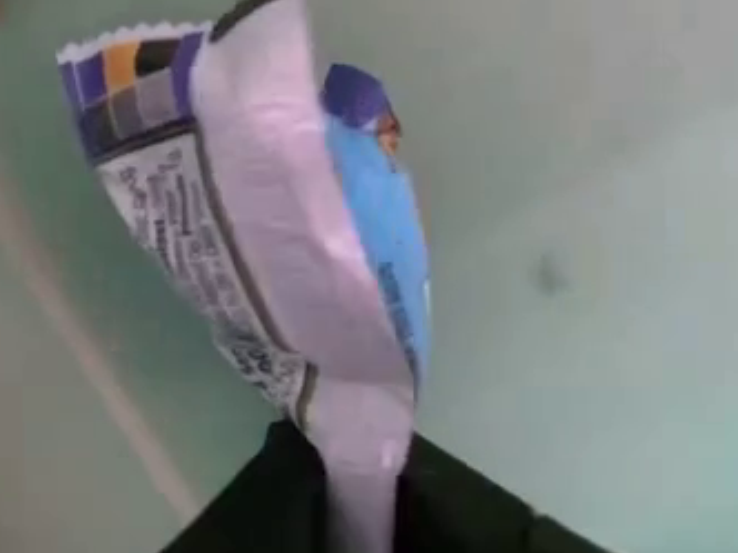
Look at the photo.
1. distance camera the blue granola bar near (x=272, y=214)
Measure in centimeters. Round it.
8 centimeters
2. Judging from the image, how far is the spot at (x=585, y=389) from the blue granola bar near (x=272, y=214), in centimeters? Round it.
8 centimeters
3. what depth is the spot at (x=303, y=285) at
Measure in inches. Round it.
3 inches
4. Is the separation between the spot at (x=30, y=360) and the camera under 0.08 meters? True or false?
False
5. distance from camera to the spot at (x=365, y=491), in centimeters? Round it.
8 centimeters
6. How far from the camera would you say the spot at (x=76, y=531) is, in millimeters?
138 millimeters
